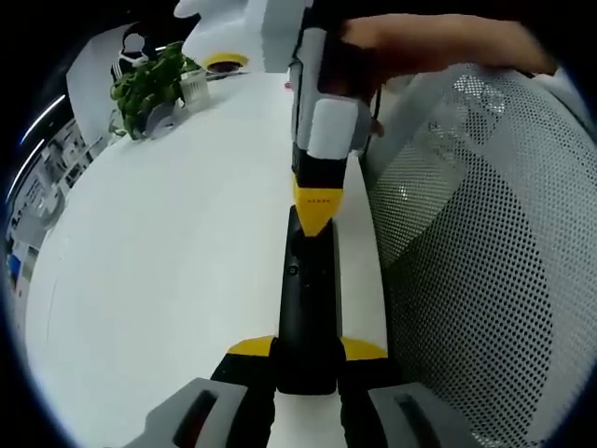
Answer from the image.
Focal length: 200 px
Input: Not the pixel distance, the real one: how far is the white tabletop seen at (169, 280) from the remote control seen at (305, 308), in centimetres? A rough figure will do. Reply in plain English.
Output: Best guess: 13 cm.
Input: Work out how far the remote control seen at (305, 308) is from the camera's viewpoint. (Unit: centimetres) A rough figure will do. Reply in plain English.
Output: About 13 cm.
Input: Estimate the camera's range to the point at (185, 302). (Unit: centimetres) A rough figure will do. Reply in plain English.
Output: The point at (185, 302) sits about 14 cm away.
Input: The point at (301, 274) to the point at (187, 180), how far, in centimetres? A rough figure will do. Reply in plain English.
Output: Around 22 cm, point to point.
Input: Where along the depth axis is the white tabletop seen at (169, 280), counting from the camera, in centimetres? A rough figure will do. Reply in plain English.
Output: The depth is 15 cm.
Input: checking depth order, the point at (148, 267) or the point at (187, 94) nearer the camera? Reply in plain English.
Output: The point at (148, 267), by the look of it.
Input: Can you tell me which is farther away, the point at (303, 193) or the point at (301, 274)? Reply in plain English.
Output: The point at (301, 274) is the farther one.
Input: Along the viewing direction, how far away is the point at (278, 133), in centimetres? A rough figure will do. Reply in plain English.
Output: Roughly 29 cm from the viewpoint.
